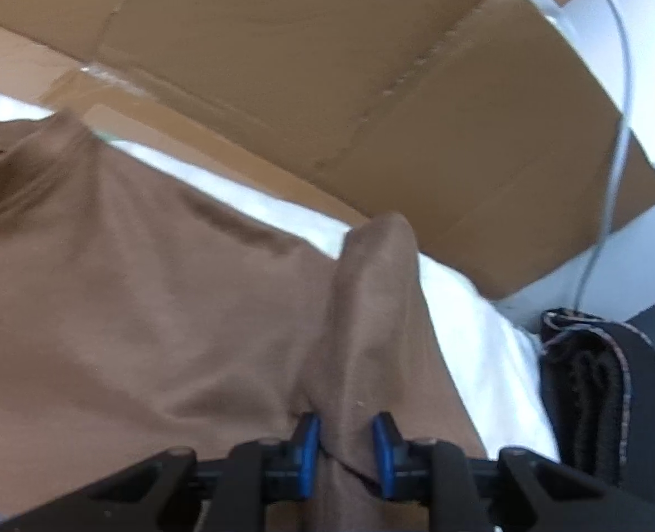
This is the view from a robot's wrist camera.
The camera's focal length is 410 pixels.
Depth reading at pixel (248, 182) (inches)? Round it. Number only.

11

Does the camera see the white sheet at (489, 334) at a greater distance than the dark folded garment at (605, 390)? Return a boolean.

True

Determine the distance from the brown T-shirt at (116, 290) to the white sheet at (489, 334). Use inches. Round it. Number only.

11

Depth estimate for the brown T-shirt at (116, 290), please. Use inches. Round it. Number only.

6

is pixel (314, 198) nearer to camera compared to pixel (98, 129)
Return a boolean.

False

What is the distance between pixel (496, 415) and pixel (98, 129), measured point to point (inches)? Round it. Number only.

14

